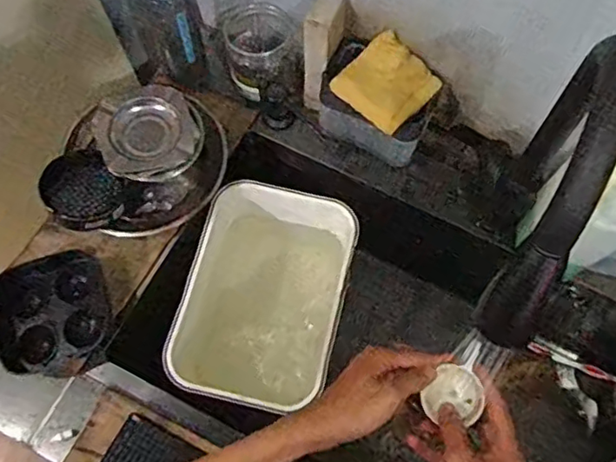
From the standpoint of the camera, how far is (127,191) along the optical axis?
0.77 metres

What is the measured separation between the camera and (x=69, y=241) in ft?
2.42

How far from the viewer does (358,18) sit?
71.9cm

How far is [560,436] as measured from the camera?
91.3cm

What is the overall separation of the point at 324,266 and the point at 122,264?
30.7cm

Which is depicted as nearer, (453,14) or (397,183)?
(453,14)

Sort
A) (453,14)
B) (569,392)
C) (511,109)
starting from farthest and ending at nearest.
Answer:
1. (569,392)
2. (511,109)
3. (453,14)

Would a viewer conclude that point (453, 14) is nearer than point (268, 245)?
Yes

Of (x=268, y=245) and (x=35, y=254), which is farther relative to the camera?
(x=268, y=245)

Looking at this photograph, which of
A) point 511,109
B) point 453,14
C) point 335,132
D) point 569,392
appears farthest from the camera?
point 569,392

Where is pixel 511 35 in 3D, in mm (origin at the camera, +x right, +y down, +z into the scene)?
(221, -213, 637)

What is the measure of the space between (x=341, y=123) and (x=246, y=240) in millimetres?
242

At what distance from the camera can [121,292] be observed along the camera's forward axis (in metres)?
0.73

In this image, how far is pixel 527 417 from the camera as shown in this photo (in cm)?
93.3

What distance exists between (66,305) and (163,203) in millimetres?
177

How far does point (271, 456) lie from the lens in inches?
20.24

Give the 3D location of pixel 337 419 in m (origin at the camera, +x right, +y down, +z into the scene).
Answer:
(0.026, 0.168, 0.526)

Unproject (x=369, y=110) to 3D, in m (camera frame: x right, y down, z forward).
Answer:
(0.072, -0.141, 0.690)

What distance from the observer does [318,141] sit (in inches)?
32.31

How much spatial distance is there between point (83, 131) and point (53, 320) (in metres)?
0.25

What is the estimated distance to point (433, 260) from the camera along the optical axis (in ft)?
2.87

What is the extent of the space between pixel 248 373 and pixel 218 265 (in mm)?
168

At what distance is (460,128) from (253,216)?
0.34 meters
